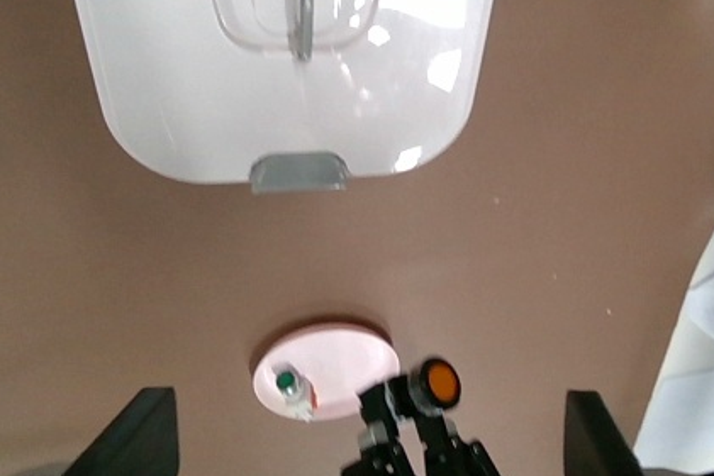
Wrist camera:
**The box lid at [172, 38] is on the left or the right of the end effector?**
The answer is left.

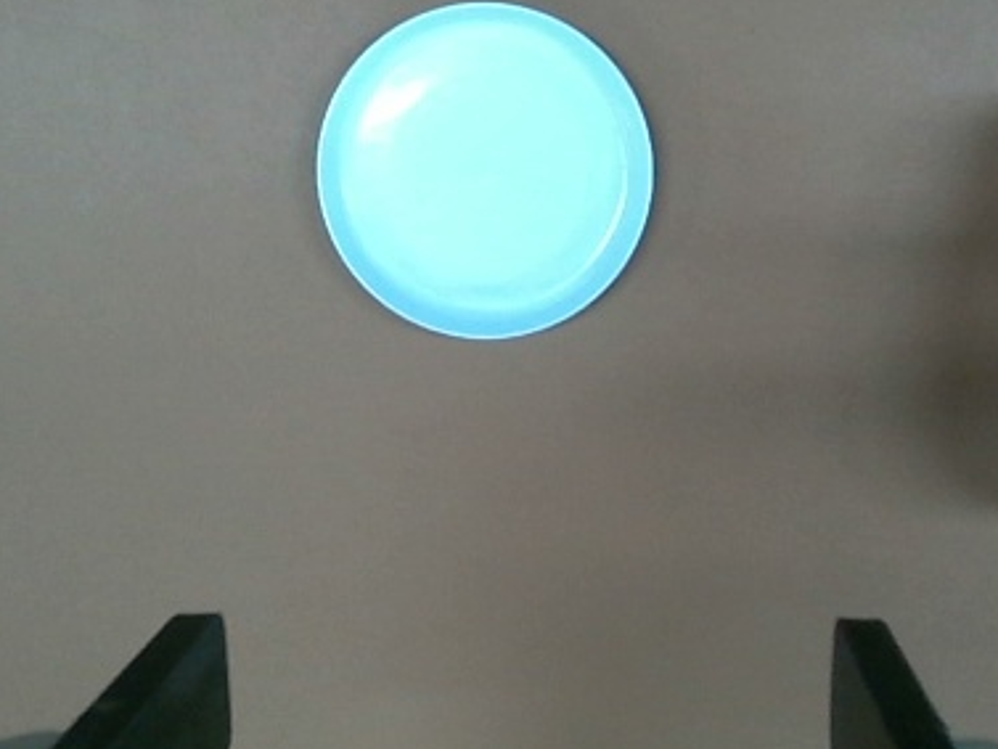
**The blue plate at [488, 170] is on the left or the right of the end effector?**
The answer is left.

